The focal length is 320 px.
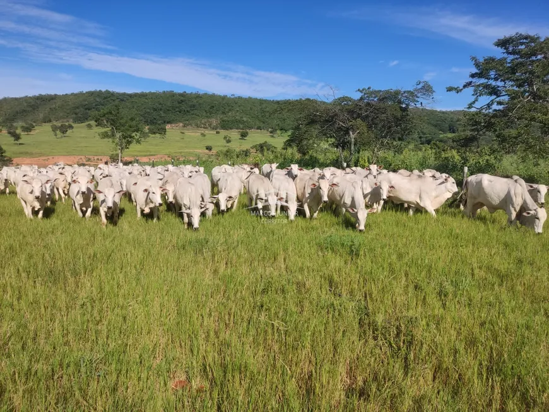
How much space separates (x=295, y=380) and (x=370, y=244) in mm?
5084

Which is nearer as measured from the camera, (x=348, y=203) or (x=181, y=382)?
(x=181, y=382)

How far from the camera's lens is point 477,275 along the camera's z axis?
5750mm

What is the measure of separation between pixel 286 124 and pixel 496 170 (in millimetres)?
31733

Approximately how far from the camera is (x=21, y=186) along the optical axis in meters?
10.8

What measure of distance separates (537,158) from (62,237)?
18509 mm

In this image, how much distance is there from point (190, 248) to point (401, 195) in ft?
26.6

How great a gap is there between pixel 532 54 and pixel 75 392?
71.7ft

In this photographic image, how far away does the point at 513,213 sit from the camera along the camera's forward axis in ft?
30.7

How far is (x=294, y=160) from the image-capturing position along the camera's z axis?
30109mm

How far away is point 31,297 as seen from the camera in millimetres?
4609

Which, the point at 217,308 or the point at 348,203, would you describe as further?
the point at 348,203

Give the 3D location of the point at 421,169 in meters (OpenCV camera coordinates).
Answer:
(10.21, -2.56, 22.33)

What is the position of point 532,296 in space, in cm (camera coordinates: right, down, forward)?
(400, 140, 500)

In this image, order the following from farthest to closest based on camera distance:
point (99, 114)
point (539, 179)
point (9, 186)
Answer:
point (99, 114)
point (9, 186)
point (539, 179)

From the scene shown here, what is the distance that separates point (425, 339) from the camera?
372 centimetres

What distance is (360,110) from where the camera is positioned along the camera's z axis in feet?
72.9

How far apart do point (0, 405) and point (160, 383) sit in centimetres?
127

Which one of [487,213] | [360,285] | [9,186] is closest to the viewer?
[360,285]

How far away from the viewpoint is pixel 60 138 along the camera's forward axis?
228 feet

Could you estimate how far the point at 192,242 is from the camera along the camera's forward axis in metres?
7.59

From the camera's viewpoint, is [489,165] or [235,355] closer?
[235,355]

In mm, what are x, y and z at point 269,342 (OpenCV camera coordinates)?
(-62, 1571, 3707)
